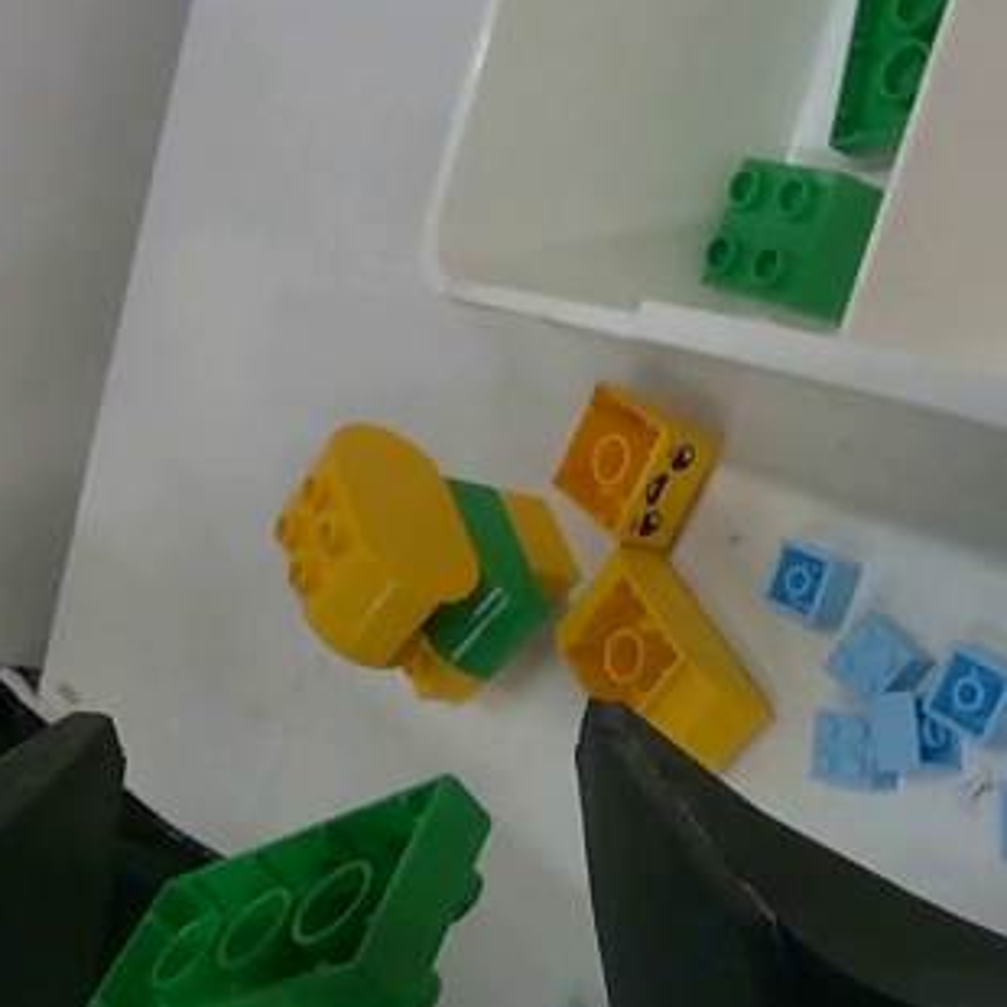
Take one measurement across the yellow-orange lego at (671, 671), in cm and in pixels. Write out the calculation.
Real size: about 5.5 cm
Edge pixels: (589, 589), (745, 745)
Apparent size = sqrt((745 - 589)^2 + (745 - 589)^2) = 221 px
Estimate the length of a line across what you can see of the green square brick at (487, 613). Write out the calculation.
Real size: about 4.7 cm
Edge pixels: (477, 673), (506, 510)
Apparent size = sqrt((506 - 477)^2 + (673 - 510)^2) = 166 px
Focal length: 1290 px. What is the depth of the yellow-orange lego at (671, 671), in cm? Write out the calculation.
Depth = focal length * real size / apparent size = 1290 * 5.5 / 221 = 32.1 cm
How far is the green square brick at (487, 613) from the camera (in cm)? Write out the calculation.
Depth = focal length * real size / apparent size = 1290 * 4.7 / 166 = 36.5 cm
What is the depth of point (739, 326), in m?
0.207
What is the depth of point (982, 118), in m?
0.219
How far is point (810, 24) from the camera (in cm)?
31.1
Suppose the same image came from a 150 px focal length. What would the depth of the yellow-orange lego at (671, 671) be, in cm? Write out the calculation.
Depth = focal length * real size / apparent size = 150 * 5.5 / 221 = 3.7 cm
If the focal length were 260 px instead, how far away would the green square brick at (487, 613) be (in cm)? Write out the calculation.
Depth = focal length * real size / apparent size = 260 * 4.7 / 166 = 7.4 cm
